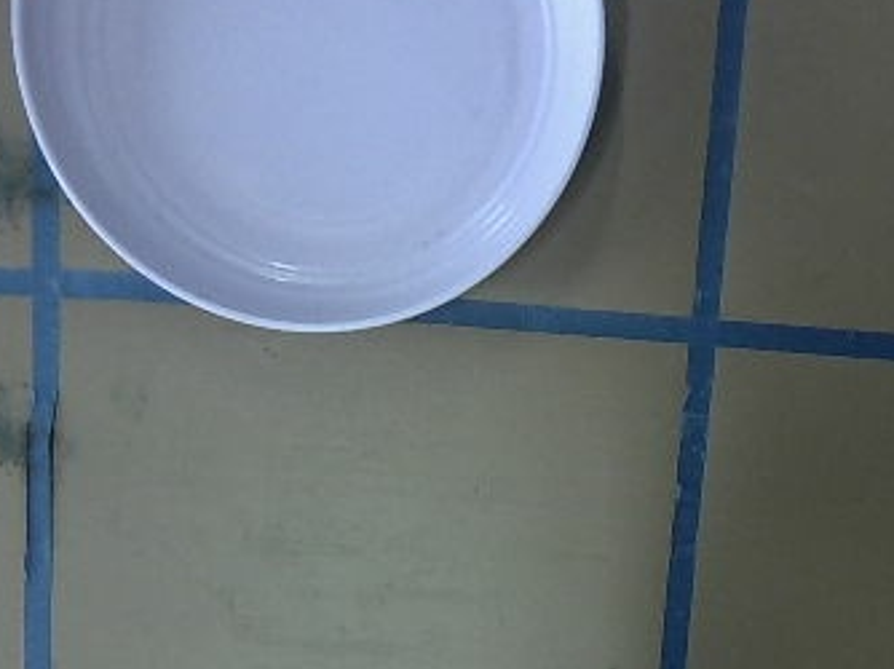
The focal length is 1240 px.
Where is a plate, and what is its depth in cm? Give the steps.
Position in the image: (309, 92)
Edges: (28, 104), (595, 104)
Span in the image = 595 - 28 = 567 px
Physical span ≈ 19.1 cm
Depth = focal length * physical span / span in the image = 1240 * 19.1 / 567 = 41.8 cm
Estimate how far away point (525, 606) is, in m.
0.47
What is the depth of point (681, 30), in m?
0.44
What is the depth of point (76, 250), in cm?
44.8
